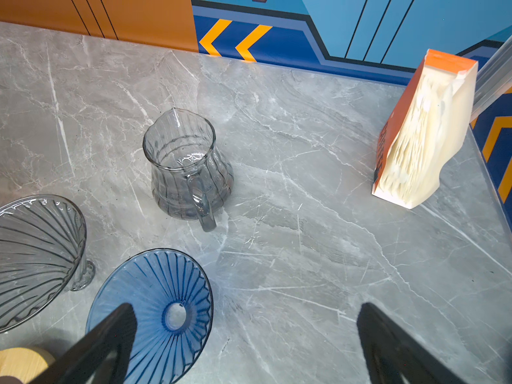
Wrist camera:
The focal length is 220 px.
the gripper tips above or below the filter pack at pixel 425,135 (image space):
below
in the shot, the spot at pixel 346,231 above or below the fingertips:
above
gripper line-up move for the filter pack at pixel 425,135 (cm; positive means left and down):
-20.6, -2.5
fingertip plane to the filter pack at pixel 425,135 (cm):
18.9
